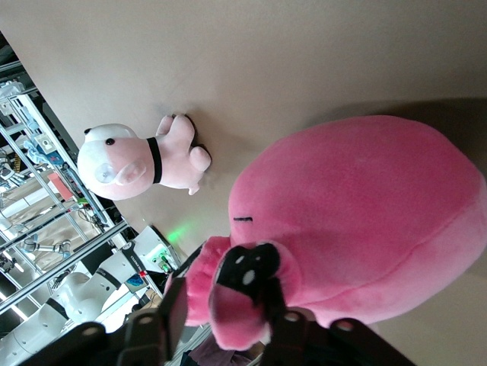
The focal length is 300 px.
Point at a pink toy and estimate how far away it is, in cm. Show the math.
Pixel: (120, 164)
Endpoints: (77, 163), (207, 152)
Size in the image = sqrt((207 - 77)^2 + (163 - 152)^2) = 130 px
Actual size ≈ 18.5 cm
Distance from the camera = focal length * actual size / size in the image = 300 * 18.5 / 130 = 42.7 cm
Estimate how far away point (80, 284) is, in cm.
104.2
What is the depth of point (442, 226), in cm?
13.8
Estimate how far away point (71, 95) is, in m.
0.991
